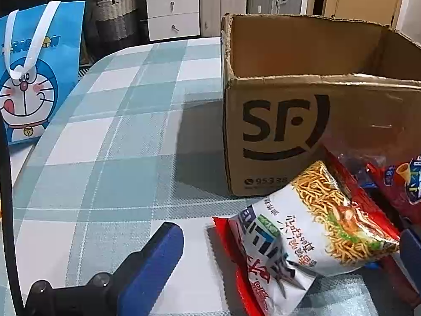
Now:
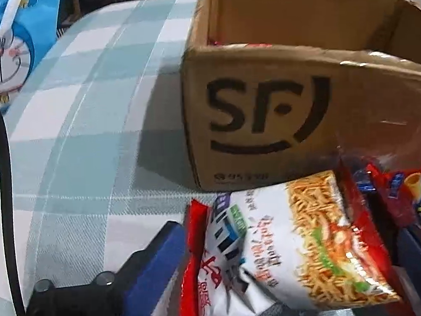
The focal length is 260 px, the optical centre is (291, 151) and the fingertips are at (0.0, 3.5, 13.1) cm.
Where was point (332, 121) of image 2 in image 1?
[333, 128]
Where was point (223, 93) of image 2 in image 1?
[254, 111]
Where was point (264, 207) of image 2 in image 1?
[284, 209]
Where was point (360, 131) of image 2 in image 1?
[355, 135]
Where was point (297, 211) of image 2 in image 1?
[310, 204]
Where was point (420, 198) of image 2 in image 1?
[409, 181]
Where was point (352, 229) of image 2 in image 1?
[353, 204]
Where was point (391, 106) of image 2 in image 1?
[377, 113]
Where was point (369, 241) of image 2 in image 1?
[368, 210]
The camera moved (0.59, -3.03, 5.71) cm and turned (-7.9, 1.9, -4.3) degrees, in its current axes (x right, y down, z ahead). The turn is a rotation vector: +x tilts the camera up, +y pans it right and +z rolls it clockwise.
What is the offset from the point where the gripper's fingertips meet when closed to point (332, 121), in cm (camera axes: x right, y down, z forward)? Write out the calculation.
Same point in image 1: (333, 128)
Lens distortion: small
Without the rotation = (333, 128) rotated by (7.9, -1.9, 4.3) degrees = (328, 94)
Disparity in y = 94 − 121 = -27 px
Pixels from centre = 94 − 151 = -57 px
Depth = (focal length × move down − pixels from centre × move ahead) / disparity = (260 × (-3.03) − (-57) × 5.71) / (-27) = (-787.8 − (-325.47)) / (-27) = -462.33 / (-27) = 17.1 cm
Right of the camera = (x − centre x) × depth / focal length = (332 − 291) × 17.1 / 260 = 2.7 cm
Down from the camera = (y − centre y) × depth / focal length = (121 − 151) × 17.1 / 260 = -2.0 cm
From the fingertips = (right, down, depth) − fingertips = (2.7, -2.0, 17.1) − (0.0, 3.5, 13.1) = (2.7, -5.5, 4.0) cm
If I closed now, would that point be between the fingertips? no
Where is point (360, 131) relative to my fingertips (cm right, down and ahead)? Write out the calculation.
Same point in image 1: (355, 135)
Lens distortion: small
Without the rotation = (355, 135) rotated by (7.9, -1.9, 4.3) degrees = (349, 103)
Disparity in y = 103 − 131 = -28 px
Pixels from centre = 103 − 151 = -48 px
Depth = (focal length × move down − pixels from centre × move ahead) / disparity = (260 × (-3.03) − (-48) × 5.71) / (-28) = (-787.8 − (-274.08)) / (-28) = -513.72 / (-28) = 18.3 cm
Right of the camera = (x − centre x) × depth / focal length = (360 − 291) × 18.3 / 260 = 4.9 cm
Down from the camera = (y − centre y) × depth / focal length = (131 − 151) × 18.3 / 260 = -1.4 cm
From the fingertips = (right, down, depth) − fingertips = (4.9, -1.4, 18.3) − (0.0, 3.5, 13.1) = (4.9, -4.9, 5.2) cm
If I closed now, would that point be between the fingertips? no
